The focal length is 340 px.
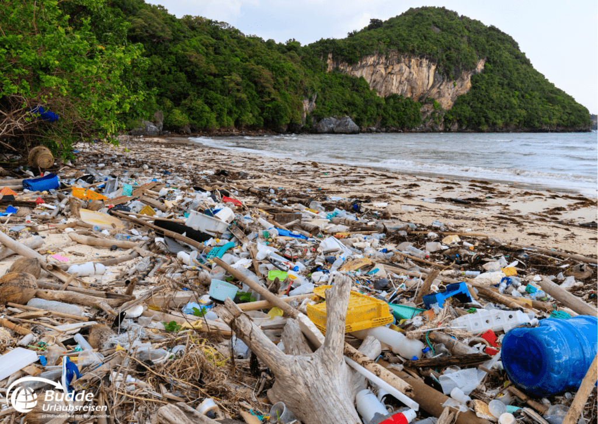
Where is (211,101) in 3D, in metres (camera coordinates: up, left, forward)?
(15.25, 12.09, 47.34)

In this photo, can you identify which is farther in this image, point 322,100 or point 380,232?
point 322,100

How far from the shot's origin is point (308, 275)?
4016mm

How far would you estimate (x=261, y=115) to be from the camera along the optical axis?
182 ft

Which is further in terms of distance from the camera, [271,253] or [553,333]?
[271,253]

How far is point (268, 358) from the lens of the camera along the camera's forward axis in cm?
187

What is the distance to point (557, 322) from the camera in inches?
81.6

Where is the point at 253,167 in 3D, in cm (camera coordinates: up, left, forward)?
(186, 194, 1445)

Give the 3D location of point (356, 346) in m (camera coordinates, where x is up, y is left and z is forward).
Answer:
(-0.96, -0.41, 2.44)

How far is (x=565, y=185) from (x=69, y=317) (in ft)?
48.6

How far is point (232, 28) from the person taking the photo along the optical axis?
6294 centimetres

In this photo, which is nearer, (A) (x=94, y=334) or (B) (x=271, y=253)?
(A) (x=94, y=334)

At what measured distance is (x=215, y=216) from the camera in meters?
5.21

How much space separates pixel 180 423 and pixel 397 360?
1461mm

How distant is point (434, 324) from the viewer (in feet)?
8.75

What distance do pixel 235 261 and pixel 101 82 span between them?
16.0ft

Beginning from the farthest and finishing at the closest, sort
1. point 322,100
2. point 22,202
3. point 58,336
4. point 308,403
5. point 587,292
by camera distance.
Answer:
point 322,100, point 22,202, point 587,292, point 58,336, point 308,403

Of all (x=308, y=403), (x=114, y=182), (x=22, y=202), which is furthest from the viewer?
(x=114, y=182)

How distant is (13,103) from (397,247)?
7.54m

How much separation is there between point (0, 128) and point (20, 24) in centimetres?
190

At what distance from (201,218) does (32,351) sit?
301 cm

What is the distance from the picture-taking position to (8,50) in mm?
5578

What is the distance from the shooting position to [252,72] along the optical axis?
179 ft
